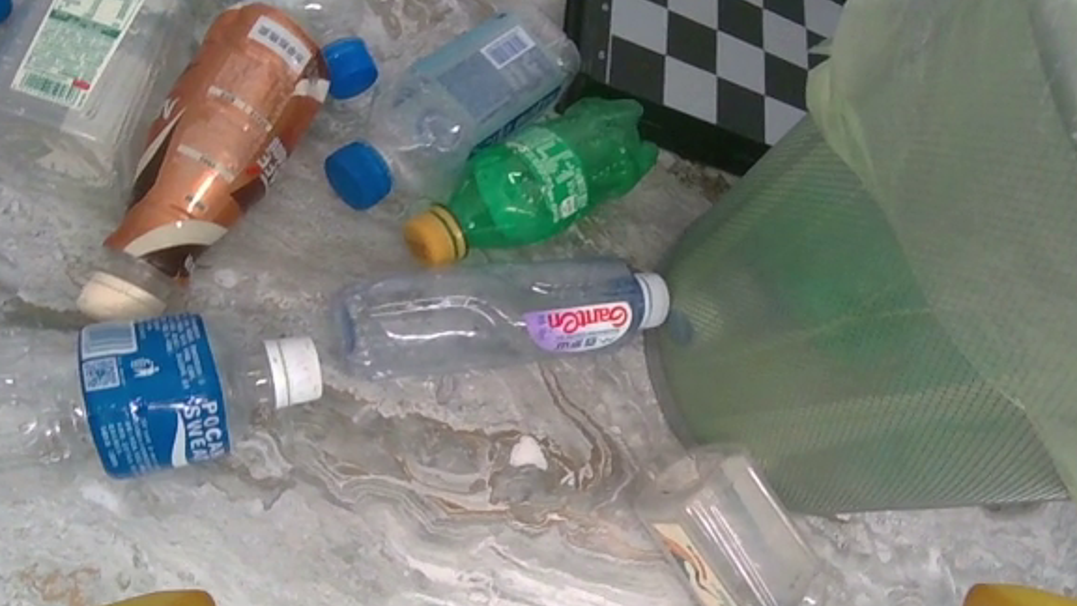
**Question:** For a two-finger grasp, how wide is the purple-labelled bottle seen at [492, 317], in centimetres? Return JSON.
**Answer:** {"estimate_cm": 4.8}

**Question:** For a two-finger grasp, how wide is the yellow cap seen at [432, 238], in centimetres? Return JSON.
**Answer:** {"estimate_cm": 2.9}

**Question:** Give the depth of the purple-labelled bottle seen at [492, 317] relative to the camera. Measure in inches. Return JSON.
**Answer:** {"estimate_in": 14.3}

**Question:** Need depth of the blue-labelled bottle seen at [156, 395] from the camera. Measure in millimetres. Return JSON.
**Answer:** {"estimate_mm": 281}

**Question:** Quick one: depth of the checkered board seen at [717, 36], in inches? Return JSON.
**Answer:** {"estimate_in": 20.0}

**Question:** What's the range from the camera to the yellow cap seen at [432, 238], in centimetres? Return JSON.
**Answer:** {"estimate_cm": 37.2}

